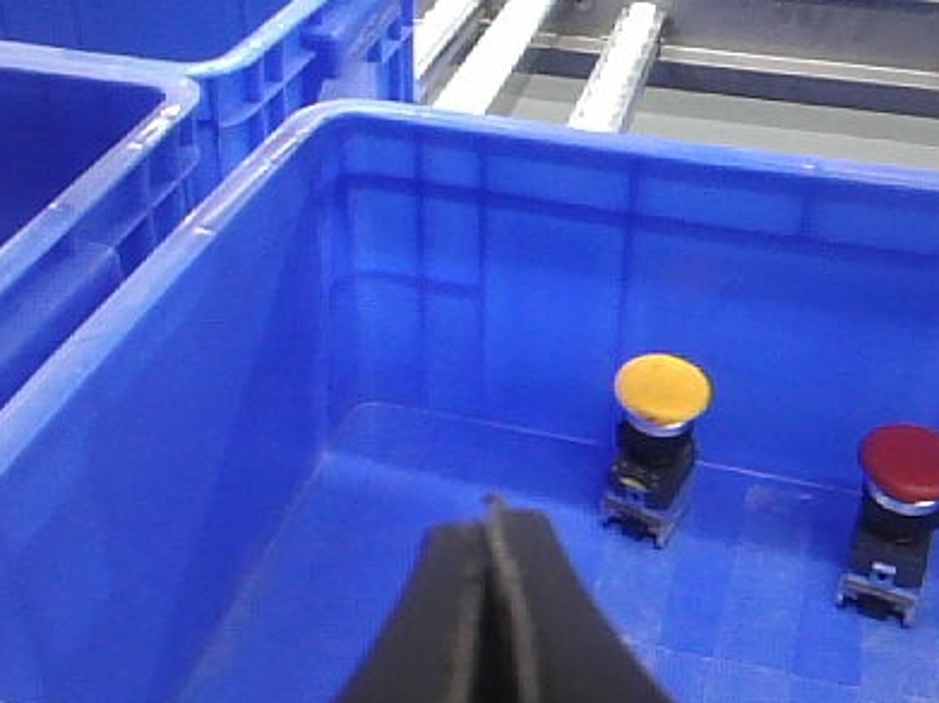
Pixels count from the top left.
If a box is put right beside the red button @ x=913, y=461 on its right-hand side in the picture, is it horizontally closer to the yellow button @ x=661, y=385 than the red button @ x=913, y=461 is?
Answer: No
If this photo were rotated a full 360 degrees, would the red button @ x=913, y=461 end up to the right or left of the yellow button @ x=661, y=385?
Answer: Right
